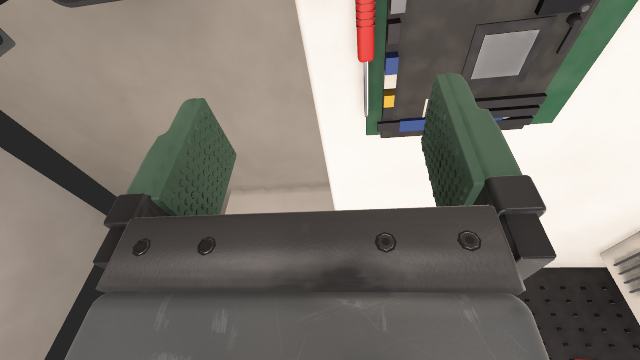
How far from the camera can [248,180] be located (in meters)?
2.01

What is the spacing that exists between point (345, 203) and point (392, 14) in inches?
20.96

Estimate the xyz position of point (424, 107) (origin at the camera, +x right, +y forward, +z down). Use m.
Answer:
(0.196, 0.521, -0.136)

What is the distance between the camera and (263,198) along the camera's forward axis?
2029 millimetres

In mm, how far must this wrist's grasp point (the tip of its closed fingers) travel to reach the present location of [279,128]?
1491

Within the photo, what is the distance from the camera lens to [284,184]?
202.8cm

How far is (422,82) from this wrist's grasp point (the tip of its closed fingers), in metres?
0.42

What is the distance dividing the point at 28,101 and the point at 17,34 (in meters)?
0.45

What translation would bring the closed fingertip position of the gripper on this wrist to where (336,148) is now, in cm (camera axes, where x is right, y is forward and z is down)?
(3.8, 50.8, -4.5)

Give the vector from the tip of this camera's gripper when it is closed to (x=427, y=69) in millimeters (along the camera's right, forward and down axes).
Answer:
(178, 332, -156)

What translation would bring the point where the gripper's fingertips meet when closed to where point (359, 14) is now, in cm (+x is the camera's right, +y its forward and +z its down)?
(5.5, 25.7, -20.3)

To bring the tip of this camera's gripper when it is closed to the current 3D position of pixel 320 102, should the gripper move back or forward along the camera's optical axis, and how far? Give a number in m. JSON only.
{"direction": "forward", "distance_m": 0.405}

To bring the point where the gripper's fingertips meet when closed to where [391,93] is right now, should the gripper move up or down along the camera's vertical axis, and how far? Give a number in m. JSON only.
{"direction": "up", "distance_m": 0.125}

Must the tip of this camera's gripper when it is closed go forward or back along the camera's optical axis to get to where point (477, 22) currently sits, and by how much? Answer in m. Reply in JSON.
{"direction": "forward", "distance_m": 0.270}

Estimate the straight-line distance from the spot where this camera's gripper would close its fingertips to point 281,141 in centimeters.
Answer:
156.5

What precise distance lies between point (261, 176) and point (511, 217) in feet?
6.38

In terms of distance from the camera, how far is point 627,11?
0.38m

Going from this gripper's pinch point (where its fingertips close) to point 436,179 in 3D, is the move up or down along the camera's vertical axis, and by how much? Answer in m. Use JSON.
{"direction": "down", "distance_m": 0.027}

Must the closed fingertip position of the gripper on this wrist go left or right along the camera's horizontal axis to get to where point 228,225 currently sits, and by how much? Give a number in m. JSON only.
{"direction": "left", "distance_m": 0.023}

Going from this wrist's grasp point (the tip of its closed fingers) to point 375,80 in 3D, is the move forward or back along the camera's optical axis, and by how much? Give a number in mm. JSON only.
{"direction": "forward", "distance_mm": 355}
